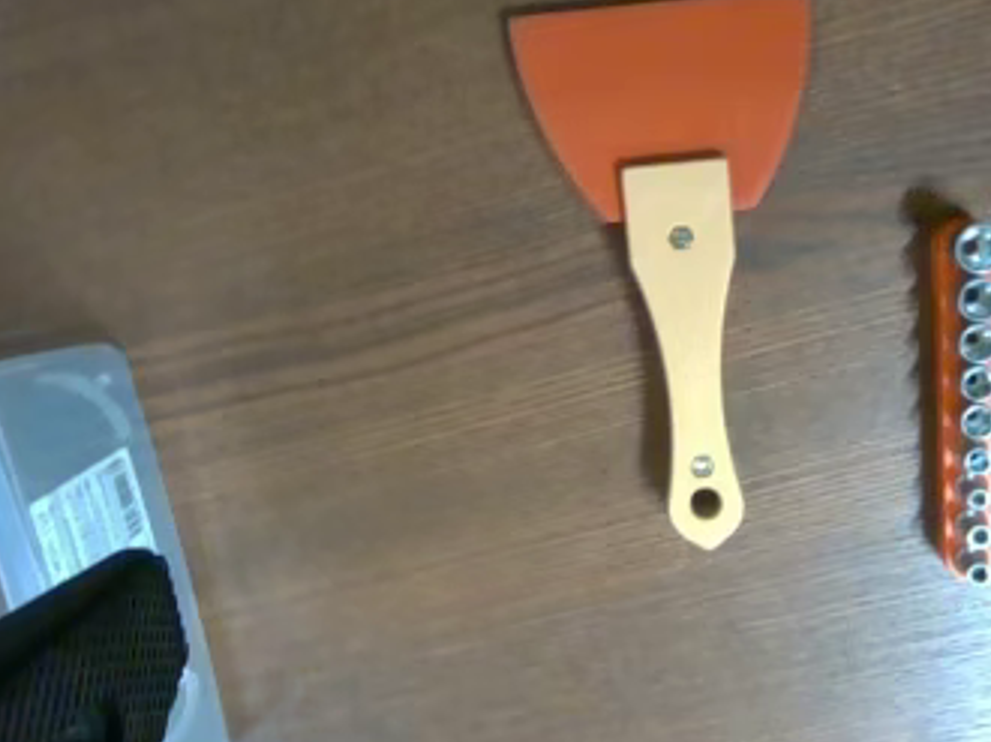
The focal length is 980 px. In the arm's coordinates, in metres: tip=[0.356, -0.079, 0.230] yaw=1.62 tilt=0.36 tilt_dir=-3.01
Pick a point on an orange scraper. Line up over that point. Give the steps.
Orange scraper: pixel (662, 79)
Spot straight below the gripper: (623, 296)
Error right in the picture: about 0.012 m
Error up in the picture: about 0.073 m
Picture right, in the arm's axes = (cos(yaw), sin(yaw)) = (cos(1.62), sin(1.62)) = (-0.049, 0.999)
Picture up, in the arm's axes = (-sin(yaw), cos(yaw)) = (-0.999, -0.049)
Move = error right * picture right + error up * picture up = 0.012 * (-0.049, 0.999) + 0.073 * (-0.999, -0.049) = (-0.074, 0.008) m
New position = tip + move = (0.356, -0.079) + (-0.074, 0.008) = (0.282, -0.071) m
Distance to move = sqrt((-0.074)^2 + 0.008^2) = 0.074 m
Already lined up (within 0.02 m)? 0.074 >= 0.02, so no
